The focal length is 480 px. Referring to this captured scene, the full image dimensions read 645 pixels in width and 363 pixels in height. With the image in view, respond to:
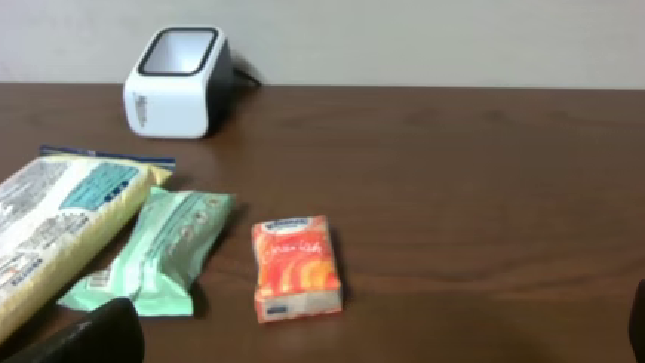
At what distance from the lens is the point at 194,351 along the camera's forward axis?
297mm

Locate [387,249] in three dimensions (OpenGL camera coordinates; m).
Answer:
(0.049, -0.050, -0.355)

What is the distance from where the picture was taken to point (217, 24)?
59.8 centimetres

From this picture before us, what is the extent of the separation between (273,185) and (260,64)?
0.239 m

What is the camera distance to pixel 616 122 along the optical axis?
0.485 m

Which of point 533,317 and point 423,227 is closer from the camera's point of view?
point 533,317

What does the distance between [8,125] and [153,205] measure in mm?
326

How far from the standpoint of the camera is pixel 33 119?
58.8 cm

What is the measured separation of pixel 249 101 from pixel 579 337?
1.441 feet

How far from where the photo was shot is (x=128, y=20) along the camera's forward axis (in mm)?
615

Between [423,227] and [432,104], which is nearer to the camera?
[423,227]

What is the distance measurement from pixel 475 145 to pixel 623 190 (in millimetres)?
139

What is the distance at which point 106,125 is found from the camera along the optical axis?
22.20 inches

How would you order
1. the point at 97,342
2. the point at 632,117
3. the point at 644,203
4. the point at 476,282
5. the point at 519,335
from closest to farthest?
the point at 97,342, the point at 519,335, the point at 476,282, the point at 644,203, the point at 632,117

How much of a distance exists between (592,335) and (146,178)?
34.3 centimetres

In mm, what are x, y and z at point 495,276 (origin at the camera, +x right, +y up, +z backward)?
(120, -65, -323)

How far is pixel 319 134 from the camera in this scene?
510 mm

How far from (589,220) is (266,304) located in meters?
0.255

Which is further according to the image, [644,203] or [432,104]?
[432,104]

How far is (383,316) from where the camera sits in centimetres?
30.5

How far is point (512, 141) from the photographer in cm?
46.9

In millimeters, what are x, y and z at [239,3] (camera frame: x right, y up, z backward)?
(-98, 213, -578)

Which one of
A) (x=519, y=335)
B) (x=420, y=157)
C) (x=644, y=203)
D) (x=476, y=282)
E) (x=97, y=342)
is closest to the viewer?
(x=97, y=342)
